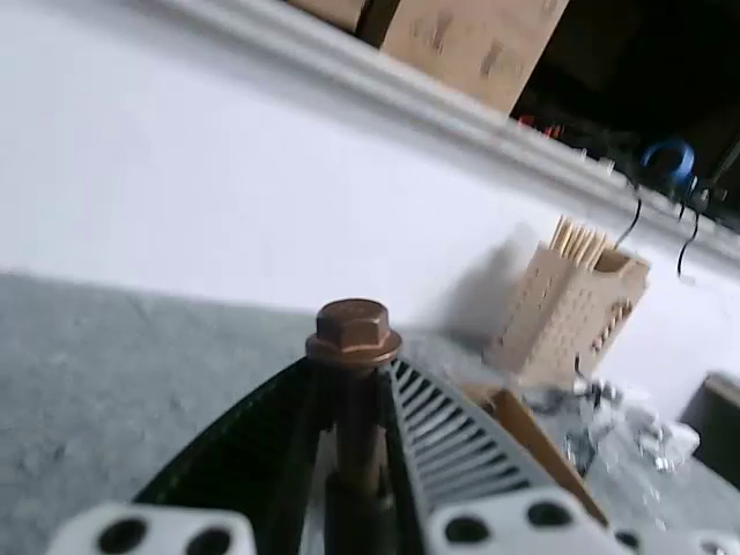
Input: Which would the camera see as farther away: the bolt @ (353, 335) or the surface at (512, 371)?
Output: surface at (512, 371)
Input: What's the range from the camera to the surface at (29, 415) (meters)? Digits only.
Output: 0.282
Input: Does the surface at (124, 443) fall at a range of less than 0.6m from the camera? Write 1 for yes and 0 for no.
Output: 1
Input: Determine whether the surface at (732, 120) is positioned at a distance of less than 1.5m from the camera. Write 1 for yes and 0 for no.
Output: 1
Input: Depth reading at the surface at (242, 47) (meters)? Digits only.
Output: 0.423
